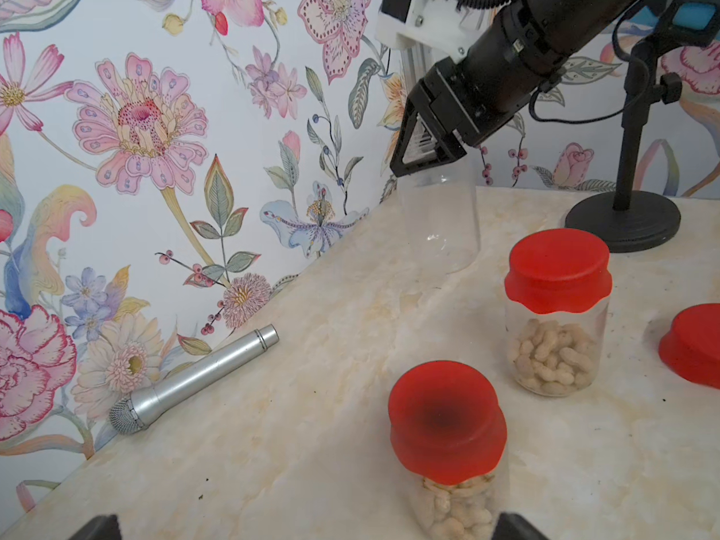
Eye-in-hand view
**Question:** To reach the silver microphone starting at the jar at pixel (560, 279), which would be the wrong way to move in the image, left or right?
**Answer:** right

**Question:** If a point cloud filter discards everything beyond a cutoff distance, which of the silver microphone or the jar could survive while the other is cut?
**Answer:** the jar

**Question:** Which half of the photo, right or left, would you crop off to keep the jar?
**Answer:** left

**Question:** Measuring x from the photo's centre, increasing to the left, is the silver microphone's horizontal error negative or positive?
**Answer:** positive

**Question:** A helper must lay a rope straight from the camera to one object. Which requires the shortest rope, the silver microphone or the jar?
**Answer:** the jar

